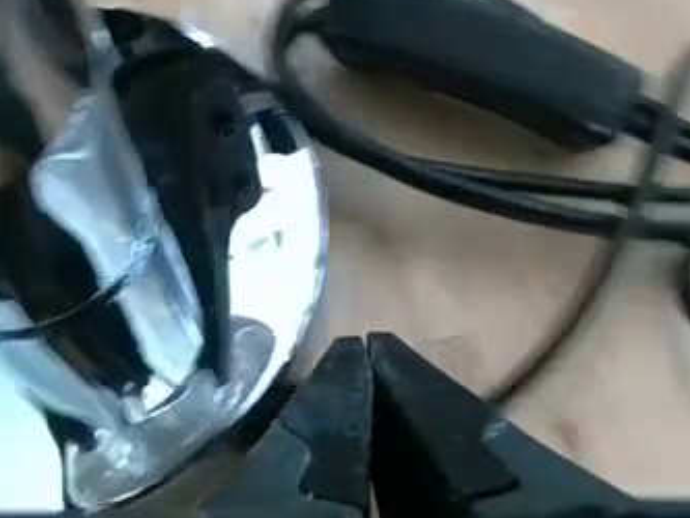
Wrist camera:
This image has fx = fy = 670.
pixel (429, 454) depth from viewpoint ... 3 in.
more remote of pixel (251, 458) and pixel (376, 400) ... Pixel (376, 400).
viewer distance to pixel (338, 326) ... 5 in.
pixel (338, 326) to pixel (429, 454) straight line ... 2 in.
